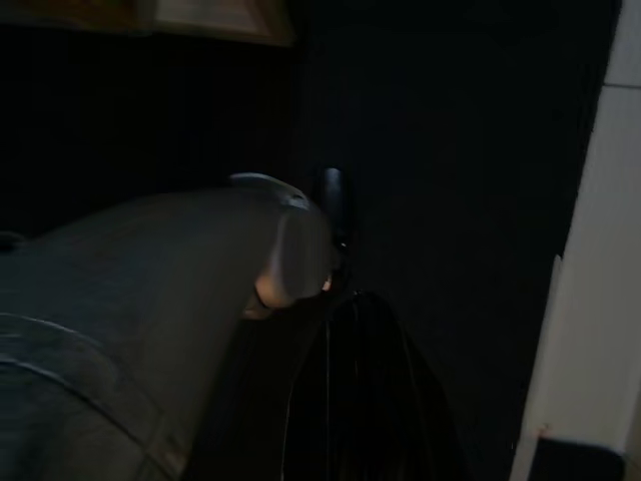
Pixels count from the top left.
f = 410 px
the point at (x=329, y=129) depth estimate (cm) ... 64.8
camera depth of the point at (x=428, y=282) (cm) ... 65.9
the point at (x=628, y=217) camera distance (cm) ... 61.9
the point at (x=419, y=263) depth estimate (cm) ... 65.8
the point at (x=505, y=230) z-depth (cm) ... 64.4
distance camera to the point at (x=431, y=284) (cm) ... 65.8
